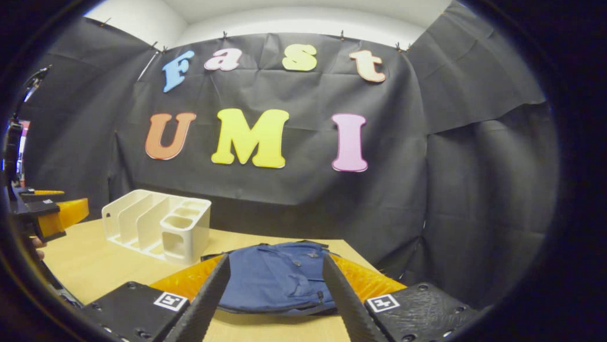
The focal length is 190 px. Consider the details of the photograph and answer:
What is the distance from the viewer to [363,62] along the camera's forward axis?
914mm

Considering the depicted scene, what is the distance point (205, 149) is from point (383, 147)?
0.839 meters

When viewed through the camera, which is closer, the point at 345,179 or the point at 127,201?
the point at 127,201

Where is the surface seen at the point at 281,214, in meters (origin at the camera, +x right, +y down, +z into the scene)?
(-0.095, 0.215, 0.816)

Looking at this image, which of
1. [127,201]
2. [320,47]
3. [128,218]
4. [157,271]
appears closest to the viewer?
[157,271]

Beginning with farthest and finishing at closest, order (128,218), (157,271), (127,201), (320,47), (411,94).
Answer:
(320,47) → (411,94) → (127,201) → (128,218) → (157,271)

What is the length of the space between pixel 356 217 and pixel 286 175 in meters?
0.392

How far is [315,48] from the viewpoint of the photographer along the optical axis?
0.954 m

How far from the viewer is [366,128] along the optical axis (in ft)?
2.729

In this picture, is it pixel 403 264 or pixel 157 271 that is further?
pixel 403 264

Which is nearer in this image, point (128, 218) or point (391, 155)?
point (128, 218)

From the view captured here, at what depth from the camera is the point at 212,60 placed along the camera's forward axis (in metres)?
0.890

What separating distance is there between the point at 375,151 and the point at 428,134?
0.320m

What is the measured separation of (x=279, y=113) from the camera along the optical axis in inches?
34.07

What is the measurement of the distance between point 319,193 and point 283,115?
1.425 feet

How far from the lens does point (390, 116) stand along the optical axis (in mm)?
856

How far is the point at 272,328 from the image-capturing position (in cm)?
23.8

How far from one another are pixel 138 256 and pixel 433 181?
1.193 metres

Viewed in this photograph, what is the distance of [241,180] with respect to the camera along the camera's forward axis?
81.7 cm

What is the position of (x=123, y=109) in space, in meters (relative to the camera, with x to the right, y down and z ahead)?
(-1.019, -0.464, 0.684)

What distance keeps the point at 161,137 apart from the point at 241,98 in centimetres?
49.1

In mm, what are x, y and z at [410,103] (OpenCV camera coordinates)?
(580, -411, 849)

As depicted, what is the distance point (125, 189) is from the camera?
26.71 inches
